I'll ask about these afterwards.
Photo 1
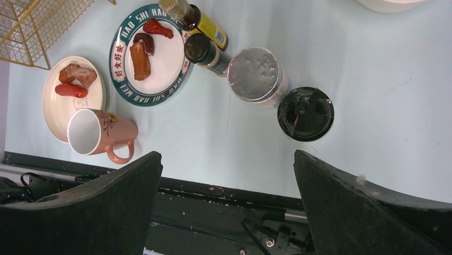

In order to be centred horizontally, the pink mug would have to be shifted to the right.
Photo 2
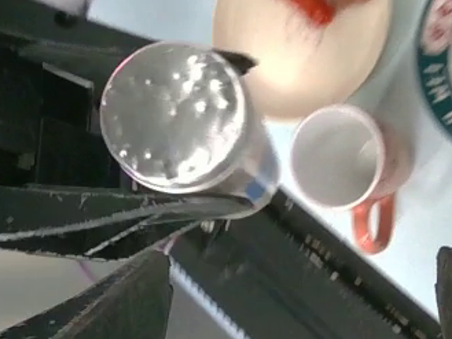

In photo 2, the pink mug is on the right.
